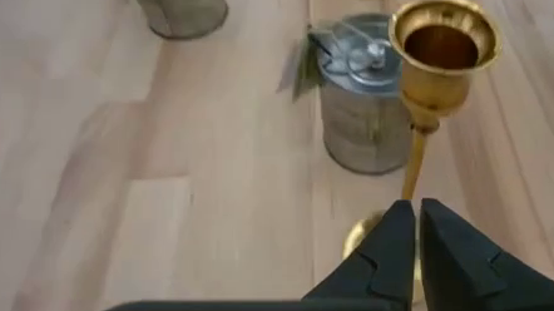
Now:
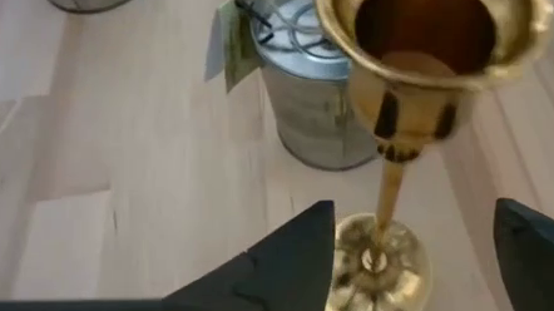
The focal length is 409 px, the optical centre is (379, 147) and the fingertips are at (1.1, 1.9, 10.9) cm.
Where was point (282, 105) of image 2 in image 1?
[333, 116]
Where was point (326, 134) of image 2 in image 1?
[365, 141]
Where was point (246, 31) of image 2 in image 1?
[313, 58]
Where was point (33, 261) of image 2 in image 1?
[127, 229]
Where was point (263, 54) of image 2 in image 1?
[325, 74]
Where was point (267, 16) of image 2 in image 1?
[329, 48]
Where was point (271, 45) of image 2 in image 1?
[329, 69]
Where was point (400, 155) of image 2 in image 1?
[423, 127]
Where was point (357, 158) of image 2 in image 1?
[387, 165]
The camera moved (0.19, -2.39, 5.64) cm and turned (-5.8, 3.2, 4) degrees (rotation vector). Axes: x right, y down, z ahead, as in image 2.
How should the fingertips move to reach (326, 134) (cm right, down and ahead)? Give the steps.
In image 1: (365, 141)
Lens distortion: small
With the camera's turn undone = (365, 141) rotated by (5.8, -3.2, -4) degrees = (340, 101)
Disparity in y = 101 − 134 = -33 px
Pixels from centre = 101 − 147 = -46 px
Depth = (focal length × move down − pixels from centre × move ahead) / disparity = (409 × (-2.39) − (-46) × 5.64) / (-33) = (-977.51 − (-259.44)) / (-33) = -718.07 / (-33) = 21.8 cm
Right of the camera = (x − centre x) × depth / focal length = (326 − 379) × 21.8 / 409 = -2.8 cm
Down from the camera = (y − centre y) × depth / focal length = (134 − 147) × 21.8 / 409 = -0.7 cm
Offset = (right, down, depth) − fingertips = (-2.8, -0.7, 21.8) − (1.1, 1.9, 10.9) = (-3.9, -2.6, 10.9) cm
Between the fingers? no
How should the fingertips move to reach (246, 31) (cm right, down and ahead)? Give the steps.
In image 1: (313, 58)
Lens distortion: small
With the camera's turn undone = (313, 58) rotated by (5.8, -3.2, -4) degrees = (279, 18)
Disparity in x = 279 − 246 = 33 px
Pixels from centre = 279 − 379 = -100 px
Depth = (focal length × move right − pixels from centre × move ahead) / disparity = (409 × 0.19 − (-100) × 5.64) / 33 = (77.71 − (-564)) / 33 = 641.71 / 33 = 19.4 cm
Right of the camera = (x − centre x) × depth / focal length = (246 − 379) × 19.4 / 409 = -6.3 cm
Down from the camera = (y − centre y) × depth / focal length = (31 − 147) × 19.4 / 409 = -5.5 cm
Offset = (right, down, depth) − fingertips = (-6.3, -5.5, 19.4) − (1.1, 1.9, 10.9) = (-7.4, -7.4, 8.5) cm
Between the fingers? no
